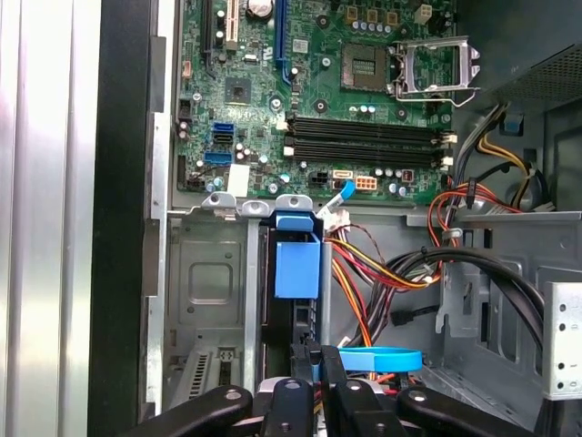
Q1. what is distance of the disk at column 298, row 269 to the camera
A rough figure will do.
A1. It's roughly 0.17 metres from the lens.

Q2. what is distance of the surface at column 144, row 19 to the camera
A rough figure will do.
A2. It's roughly 0.14 metres from the lens.

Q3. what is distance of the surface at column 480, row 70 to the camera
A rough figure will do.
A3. It's roughly 0.30 metres from the lens.

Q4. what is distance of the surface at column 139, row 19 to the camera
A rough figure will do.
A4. It's roughly 0.14 metres from the lens.

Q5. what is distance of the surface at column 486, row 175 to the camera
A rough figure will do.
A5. It's roughly 0.34 metres from the lens.

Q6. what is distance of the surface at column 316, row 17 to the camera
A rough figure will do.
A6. It's roughly 0.31 metres from the lens.

